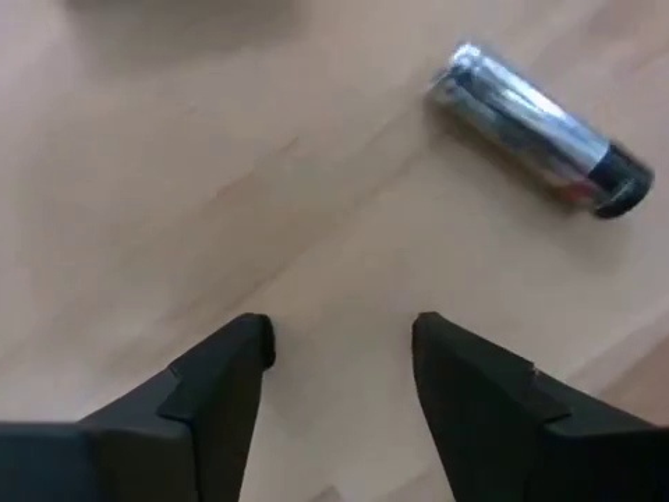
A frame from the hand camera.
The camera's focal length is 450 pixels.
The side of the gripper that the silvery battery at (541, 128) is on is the right.
